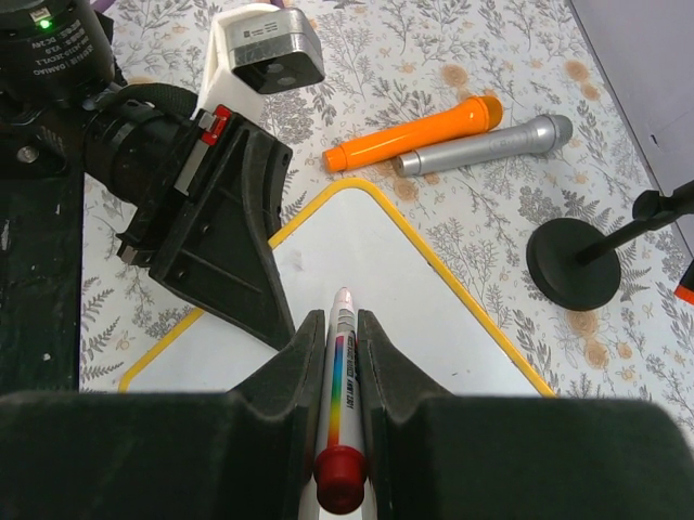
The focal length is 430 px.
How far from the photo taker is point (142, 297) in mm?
412

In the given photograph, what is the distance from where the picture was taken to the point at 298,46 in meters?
0.208

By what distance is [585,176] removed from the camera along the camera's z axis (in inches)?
22.07

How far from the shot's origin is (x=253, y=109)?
248 mm

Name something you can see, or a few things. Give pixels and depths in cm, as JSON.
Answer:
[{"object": "marker", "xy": [338, 363], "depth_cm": 11.2}]

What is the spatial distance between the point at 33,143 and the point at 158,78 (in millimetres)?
155

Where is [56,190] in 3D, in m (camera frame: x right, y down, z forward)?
(-0.302, -0.078, 0.437)

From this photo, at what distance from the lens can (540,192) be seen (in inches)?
21.18

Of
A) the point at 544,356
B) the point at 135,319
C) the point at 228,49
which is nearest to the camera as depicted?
the point at 228,49

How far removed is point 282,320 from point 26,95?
172 mm

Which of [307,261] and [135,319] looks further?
[135,319]

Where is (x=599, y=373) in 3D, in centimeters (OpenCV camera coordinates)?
(27.7, 11.9, 46.4)

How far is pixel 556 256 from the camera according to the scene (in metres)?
0.489

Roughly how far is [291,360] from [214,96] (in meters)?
0.168

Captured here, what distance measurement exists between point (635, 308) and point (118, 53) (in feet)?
2.262

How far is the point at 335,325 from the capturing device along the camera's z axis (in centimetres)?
14.8

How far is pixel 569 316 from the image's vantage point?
0.483 meters

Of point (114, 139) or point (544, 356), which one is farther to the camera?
point (544, 356)
